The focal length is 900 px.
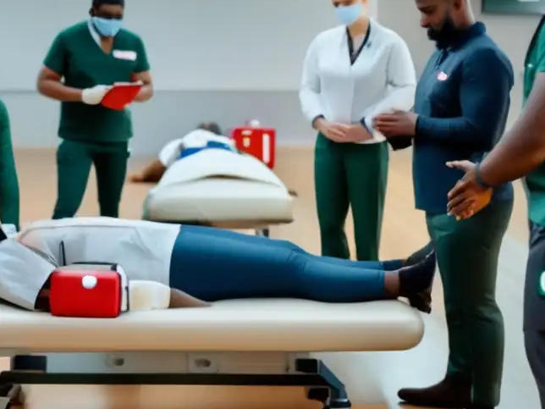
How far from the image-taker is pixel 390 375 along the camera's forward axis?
3.03m

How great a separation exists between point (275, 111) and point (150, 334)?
7.46 meters

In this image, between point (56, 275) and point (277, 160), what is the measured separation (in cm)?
645

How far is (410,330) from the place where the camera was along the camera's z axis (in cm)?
233

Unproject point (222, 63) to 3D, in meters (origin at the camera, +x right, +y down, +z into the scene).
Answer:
(-0.52, -1.47, 9.30)

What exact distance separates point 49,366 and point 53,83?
5.26ft

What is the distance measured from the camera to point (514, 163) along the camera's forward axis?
1.84m

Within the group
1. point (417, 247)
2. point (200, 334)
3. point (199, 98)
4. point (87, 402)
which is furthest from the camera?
point (199, 98)

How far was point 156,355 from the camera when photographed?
96.1 inches

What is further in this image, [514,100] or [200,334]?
[514,100]

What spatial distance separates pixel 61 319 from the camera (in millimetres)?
2279

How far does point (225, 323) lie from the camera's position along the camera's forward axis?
2.30m

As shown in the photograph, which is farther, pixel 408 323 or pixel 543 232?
pixel 408 323

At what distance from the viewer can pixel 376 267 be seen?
2.66 metres

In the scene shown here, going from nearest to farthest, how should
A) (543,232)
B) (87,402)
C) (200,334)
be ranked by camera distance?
(543,232) < (200,334) < (87,402)

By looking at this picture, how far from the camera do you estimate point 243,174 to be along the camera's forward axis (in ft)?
13.0

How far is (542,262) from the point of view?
1883 millimetres

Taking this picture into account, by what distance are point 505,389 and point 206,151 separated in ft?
6.39

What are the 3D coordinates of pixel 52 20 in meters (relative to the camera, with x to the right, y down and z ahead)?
(-2.28, -1.90, 9.11)

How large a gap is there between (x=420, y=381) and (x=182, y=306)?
0.96 metres

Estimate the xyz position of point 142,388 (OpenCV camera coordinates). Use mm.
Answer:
(-415, 585, 2877)

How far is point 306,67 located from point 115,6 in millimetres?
872

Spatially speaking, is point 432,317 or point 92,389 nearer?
point 92,389
